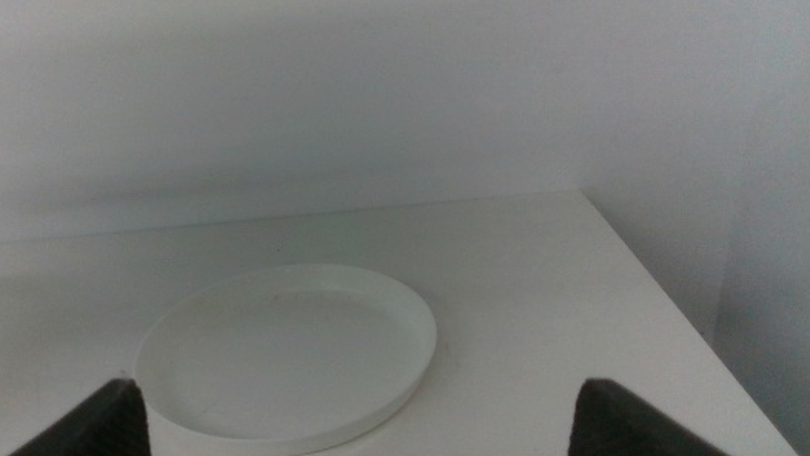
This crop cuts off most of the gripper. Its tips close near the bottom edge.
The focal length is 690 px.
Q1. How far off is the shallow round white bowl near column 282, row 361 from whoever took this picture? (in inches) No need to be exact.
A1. It's about 17 inches away.

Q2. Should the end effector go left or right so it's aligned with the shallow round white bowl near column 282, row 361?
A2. Should be left.

